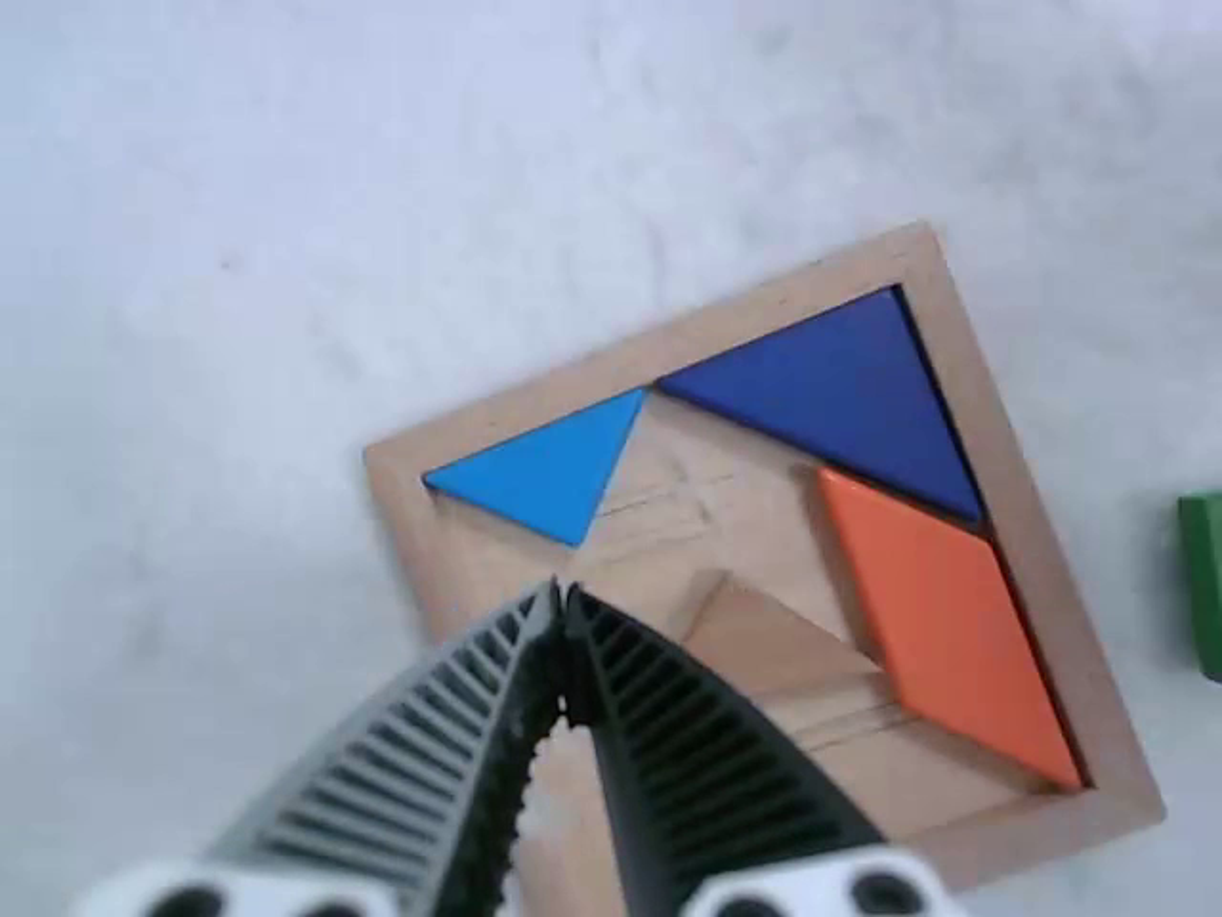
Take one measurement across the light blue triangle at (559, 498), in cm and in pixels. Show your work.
Physical size ≈ 2.3 cm
Edge pixels: (532, 431), (578, 543)
Size in pixels = √((578 − 532)² + (543 − 431)²) = 121 px
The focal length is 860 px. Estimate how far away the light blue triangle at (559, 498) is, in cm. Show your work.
Distance from the camera = focal length × physical size / size in pixels = 860 × 2.3 / 121 = 16.3 cm
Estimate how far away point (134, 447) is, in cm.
18.3
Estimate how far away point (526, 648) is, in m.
0.109
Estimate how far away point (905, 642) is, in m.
0.157
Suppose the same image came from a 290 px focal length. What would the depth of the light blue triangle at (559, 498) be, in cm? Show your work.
Distance from the camera = focal length × physical size / size in pixels = 290 × 2.3 / 121 = 5.5 cm
